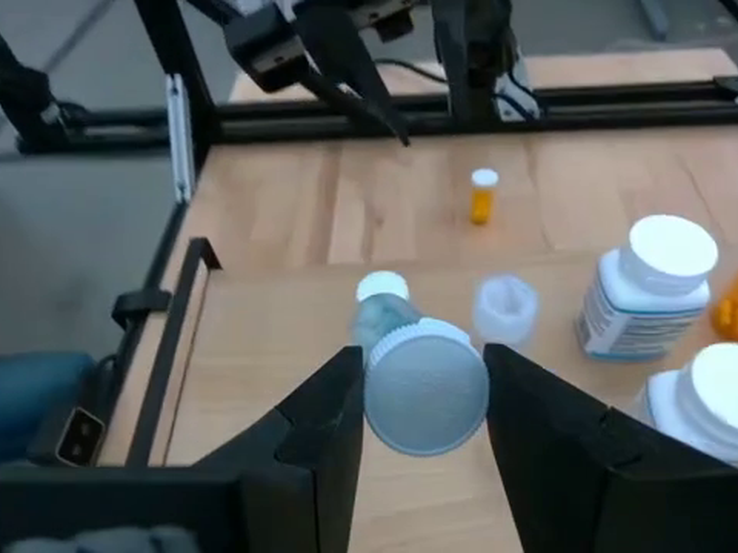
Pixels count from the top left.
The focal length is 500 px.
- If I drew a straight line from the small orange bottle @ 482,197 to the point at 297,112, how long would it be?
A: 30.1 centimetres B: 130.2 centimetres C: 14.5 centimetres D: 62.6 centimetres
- A
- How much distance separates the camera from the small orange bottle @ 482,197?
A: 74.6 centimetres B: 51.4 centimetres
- B
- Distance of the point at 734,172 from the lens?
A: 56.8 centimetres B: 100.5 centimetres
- A
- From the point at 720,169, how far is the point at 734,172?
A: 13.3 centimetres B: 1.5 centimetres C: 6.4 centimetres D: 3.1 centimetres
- B
